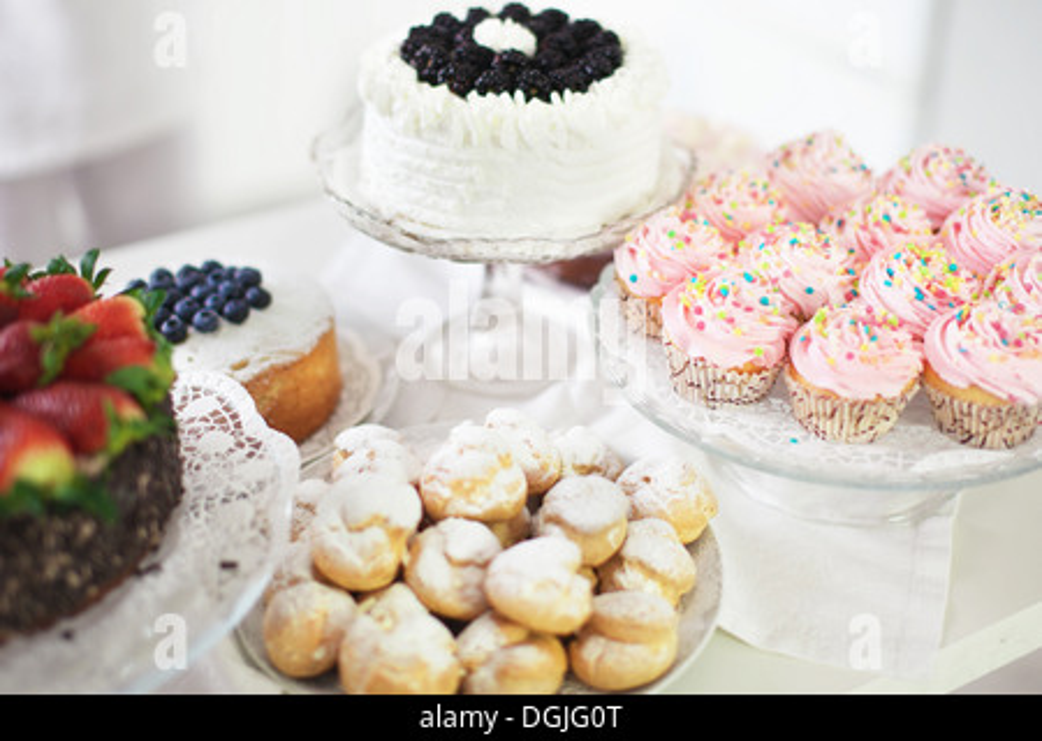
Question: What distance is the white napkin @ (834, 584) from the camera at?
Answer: 0.95 meters

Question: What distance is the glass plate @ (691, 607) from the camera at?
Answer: 0.89 meters

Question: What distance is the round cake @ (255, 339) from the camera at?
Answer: 1.07 meters

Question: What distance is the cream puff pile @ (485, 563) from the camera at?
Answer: 0.85 meters

